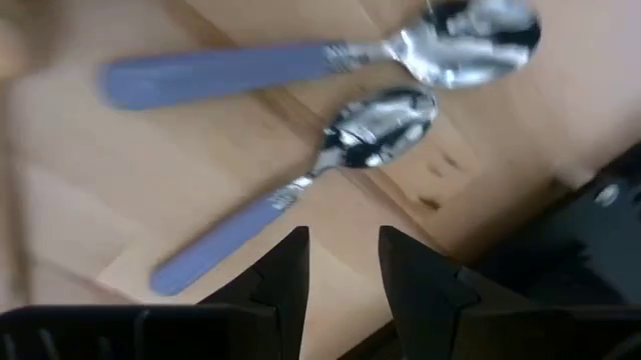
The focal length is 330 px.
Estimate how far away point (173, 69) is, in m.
0.12
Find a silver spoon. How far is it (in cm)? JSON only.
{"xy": [468, 41], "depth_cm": 12.9}
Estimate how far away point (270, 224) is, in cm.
16.4
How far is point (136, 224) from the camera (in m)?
0.15
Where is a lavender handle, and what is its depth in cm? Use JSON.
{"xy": [147, 83], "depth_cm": 11.8}
